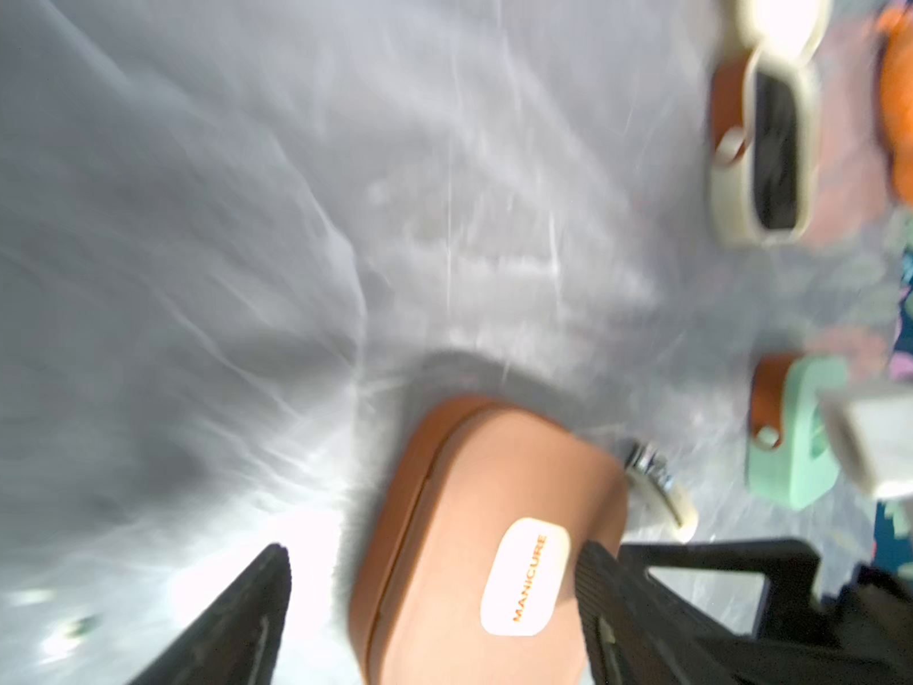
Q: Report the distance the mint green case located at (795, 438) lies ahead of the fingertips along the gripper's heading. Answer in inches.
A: About 6.1 inches
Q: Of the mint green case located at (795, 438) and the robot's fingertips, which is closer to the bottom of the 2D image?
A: The robot's fingertips
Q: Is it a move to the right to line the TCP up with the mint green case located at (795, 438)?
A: Yes
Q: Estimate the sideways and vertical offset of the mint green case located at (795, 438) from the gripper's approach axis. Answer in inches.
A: Right 10.1 inches, down 3.6 inches
